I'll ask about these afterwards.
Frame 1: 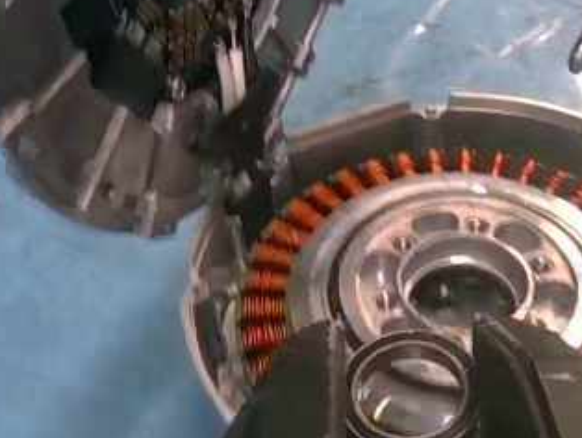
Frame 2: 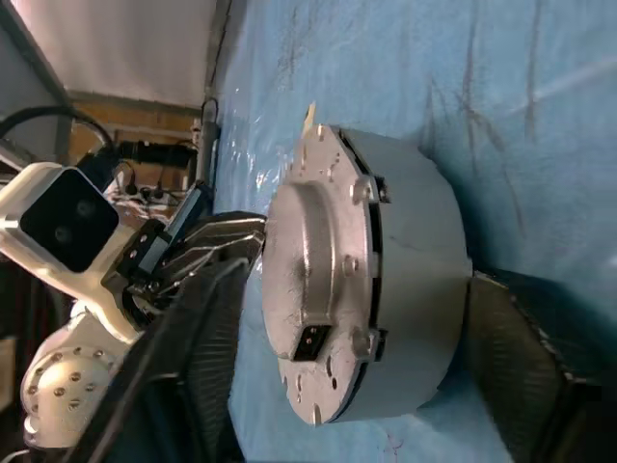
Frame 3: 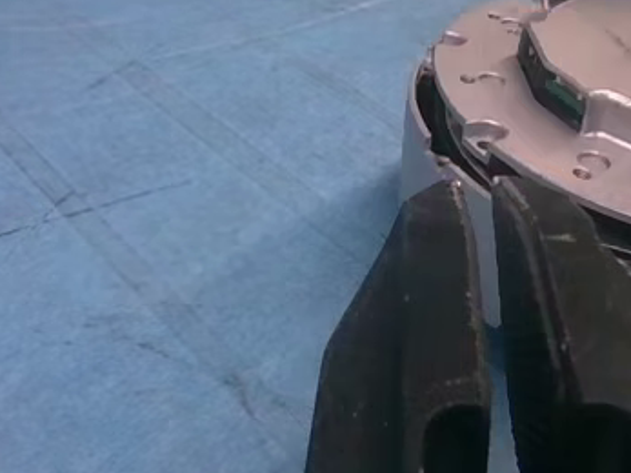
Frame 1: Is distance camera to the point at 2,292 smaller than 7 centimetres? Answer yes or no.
no
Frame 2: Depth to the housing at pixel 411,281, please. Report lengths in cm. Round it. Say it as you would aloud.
nine centimetres
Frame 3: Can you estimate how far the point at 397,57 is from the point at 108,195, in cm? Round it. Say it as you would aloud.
ten centimetres
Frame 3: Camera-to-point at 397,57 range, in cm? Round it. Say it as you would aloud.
twenty-two centimetres
